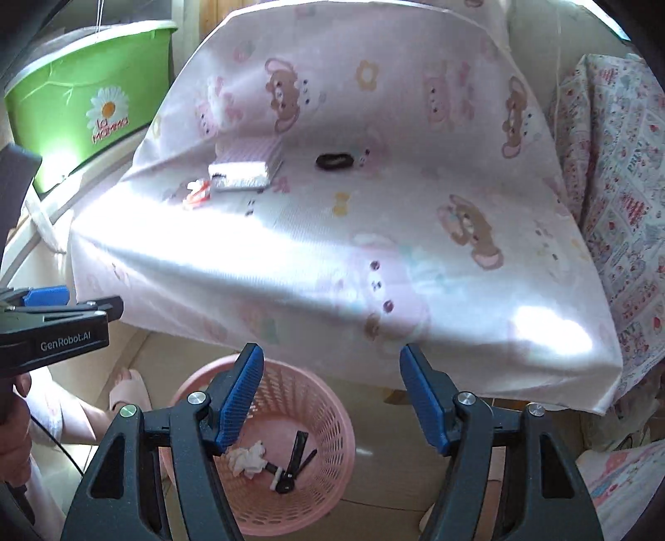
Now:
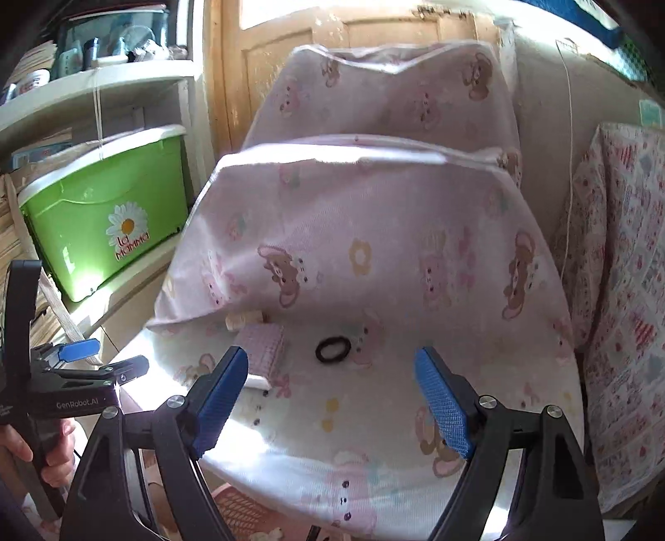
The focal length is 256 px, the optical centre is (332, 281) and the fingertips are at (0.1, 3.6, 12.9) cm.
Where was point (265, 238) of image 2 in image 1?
[275, 54]
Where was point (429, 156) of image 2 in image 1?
[433, 7]
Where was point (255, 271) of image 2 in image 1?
[256, 93]
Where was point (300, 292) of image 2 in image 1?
[299, 115]
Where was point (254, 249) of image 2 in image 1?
[261, 67]
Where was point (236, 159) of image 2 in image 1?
[247, 10]
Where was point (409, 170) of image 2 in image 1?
[417, 10]
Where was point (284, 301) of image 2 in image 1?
[280, 127]
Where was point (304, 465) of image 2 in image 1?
[315, 249]
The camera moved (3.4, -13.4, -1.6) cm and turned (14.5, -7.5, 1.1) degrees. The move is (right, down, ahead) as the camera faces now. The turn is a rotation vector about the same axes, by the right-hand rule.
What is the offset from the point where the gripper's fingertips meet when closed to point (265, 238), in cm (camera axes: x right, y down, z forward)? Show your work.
In image 1: (275, 54)
Lens distortion: too large to triangulate
Depth by eye ~ 25.5 cm
Right of the camera ~ -6.9 cm
Down from the camera ~ -4.4 cm
From the fingertips = (right, down, depth) - fingertips = (-6.9, -4.4, 25.5) - (0.1, 3.6, 12.9) = (-7.0, -8.0, 12.6) cm
Between the fingers? no
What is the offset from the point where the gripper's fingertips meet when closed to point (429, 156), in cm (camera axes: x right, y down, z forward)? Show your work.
In image 1: (433, 7)
Lens distortion: too large to triangulate
Depth by eye ~ 19.9 cm
Right of the camera ~ 8.7 cm
Down from the camera ~ -11.2 cm
From the fingertips = (right, down, depth) - fingertips = (8.7, -11.2, 19.9) - (0.1, 3.6, 12.9) = (8.6, -14.8, 7.0) cm
Between the fingers? no
